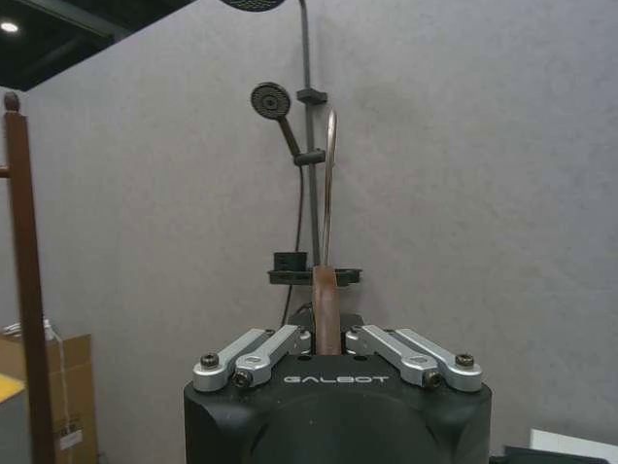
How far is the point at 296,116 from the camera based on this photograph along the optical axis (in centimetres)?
128.1

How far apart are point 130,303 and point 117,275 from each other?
167 mm

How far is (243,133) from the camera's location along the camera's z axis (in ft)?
4.642

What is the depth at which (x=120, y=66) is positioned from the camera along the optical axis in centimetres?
180.7

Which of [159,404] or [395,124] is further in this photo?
[159,404]

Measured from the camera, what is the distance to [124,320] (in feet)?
6.063

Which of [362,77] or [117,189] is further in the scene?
[117,189]

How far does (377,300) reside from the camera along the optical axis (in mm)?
1158

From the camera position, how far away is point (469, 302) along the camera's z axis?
1.021 metres

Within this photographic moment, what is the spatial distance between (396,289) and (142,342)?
128.2 centimetres

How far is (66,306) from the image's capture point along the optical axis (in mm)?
2140

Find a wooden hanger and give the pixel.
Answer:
(326,300)

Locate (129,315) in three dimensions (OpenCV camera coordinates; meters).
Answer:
(-0.866, 0.405, 1.822)

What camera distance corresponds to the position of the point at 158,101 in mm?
1664

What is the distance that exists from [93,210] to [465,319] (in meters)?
1.835

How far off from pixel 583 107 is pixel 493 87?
0.206 metres

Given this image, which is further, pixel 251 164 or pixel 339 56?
pixel 251 164

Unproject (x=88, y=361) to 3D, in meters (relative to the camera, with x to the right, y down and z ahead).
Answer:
(-1.164, 0.685, 1.984)
